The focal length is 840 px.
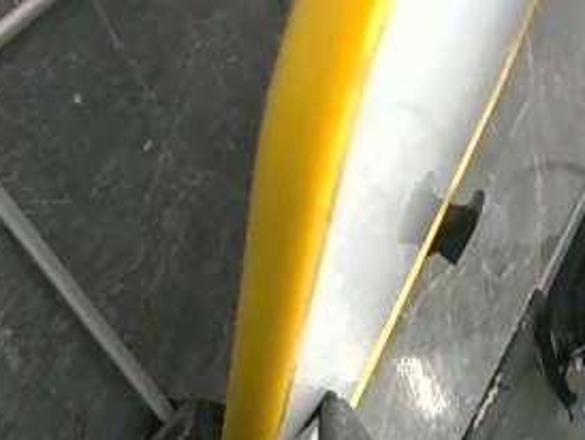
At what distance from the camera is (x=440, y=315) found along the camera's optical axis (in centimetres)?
37.6

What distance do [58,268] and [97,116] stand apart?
0.043m

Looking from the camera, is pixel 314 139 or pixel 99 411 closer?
pixel 314 139

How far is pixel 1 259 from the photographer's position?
193 millimetres

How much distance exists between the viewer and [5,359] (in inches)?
7.46

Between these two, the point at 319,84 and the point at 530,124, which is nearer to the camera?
the point at 319,84

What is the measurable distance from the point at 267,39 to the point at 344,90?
0.212 meters

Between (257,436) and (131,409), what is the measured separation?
122 millimetres

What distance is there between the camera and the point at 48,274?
20.2cm

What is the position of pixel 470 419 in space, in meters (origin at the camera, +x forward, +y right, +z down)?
(0.391, 0.084, 0.095)

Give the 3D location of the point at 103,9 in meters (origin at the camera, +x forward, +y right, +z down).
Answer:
(0.229, -0.051, -0.056)

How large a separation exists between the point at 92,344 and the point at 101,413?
0.018 m

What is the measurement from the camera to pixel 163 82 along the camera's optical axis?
24.5 centimetres

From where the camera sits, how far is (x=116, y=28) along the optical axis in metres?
0.233

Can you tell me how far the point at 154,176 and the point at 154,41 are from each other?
3.9cm

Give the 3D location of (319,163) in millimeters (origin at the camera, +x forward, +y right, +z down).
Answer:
(86, 3, -6)

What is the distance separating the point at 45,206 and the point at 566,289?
0.366 meters

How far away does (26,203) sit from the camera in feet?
0.659

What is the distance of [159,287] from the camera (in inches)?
9.18

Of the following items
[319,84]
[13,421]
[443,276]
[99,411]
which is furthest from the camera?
[443,276]

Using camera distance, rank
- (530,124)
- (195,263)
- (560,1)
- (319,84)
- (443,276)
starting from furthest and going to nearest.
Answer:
1. (560,1)
2. (530,124)
3. (443,276)
4. (195,263)
5. (319,84)

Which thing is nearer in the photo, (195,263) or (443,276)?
(195,263)

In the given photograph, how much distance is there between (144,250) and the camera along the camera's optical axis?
230 millimetres
